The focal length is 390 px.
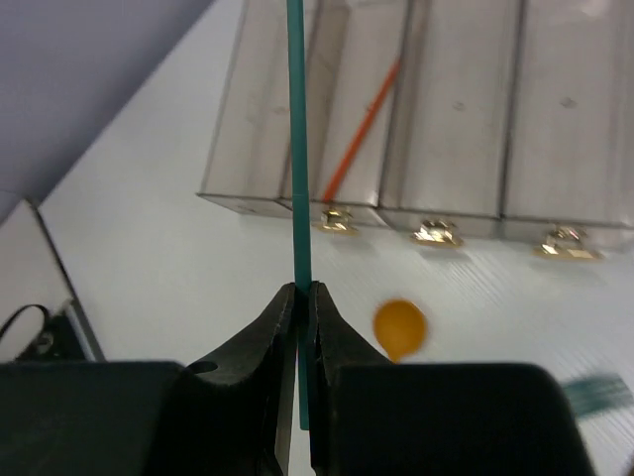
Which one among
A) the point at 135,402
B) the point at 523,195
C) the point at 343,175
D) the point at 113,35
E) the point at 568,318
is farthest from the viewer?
the point at 113,35

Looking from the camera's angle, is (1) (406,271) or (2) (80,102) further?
(2) (80,102)

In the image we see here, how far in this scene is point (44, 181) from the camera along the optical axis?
1.709 ft

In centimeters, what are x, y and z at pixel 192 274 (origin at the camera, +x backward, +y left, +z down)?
(-39.8, 12.9, 3.4)

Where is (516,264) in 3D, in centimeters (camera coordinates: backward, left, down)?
(-29.0, -14.7, 1.7)

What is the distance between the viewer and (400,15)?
36.8cm

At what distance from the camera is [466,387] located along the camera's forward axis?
3.3 centimetres

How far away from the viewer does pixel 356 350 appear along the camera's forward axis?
8.3 centimetres

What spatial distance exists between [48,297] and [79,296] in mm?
50

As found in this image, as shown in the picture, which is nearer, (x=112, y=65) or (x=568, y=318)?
(x=568, y=318)

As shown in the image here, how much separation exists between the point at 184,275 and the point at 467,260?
27.2 cm

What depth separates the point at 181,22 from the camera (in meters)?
0.478

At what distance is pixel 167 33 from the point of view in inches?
18.78

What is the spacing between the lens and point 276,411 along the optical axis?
64 millimetres

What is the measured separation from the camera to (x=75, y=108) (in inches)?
18.74

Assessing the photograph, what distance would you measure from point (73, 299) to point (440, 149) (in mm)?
430

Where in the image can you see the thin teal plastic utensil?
(295, 149)

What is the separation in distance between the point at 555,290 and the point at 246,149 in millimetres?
296
